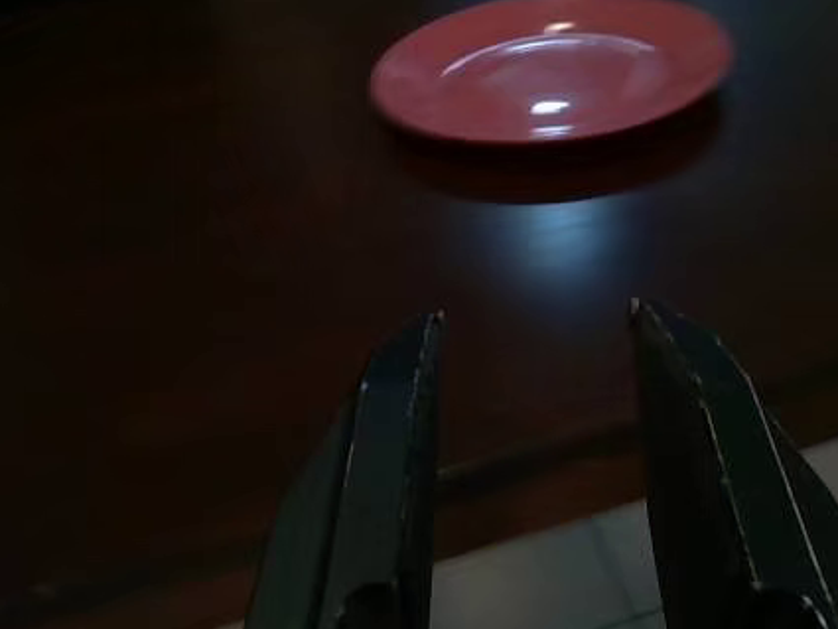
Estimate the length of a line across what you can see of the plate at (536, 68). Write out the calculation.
Actual size: about 19.7 cm
Edge pixels: (372, 77), (730, 58)
Apparent size = sqrt((730 - 372)^2 + (77 - 58)^2) = 359 px
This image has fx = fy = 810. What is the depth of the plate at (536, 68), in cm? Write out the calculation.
Distance = focal length * actual size / apparent size = 810 * 19.7 / 359 = 44.4 cm
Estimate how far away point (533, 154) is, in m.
0.391
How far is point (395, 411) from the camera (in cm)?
8.1
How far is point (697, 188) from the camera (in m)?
0.350
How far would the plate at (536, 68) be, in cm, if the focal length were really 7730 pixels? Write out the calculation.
Distance = focal length * actual size / apparent size = 7730 * 19.7 / 359 = 424.2 cm
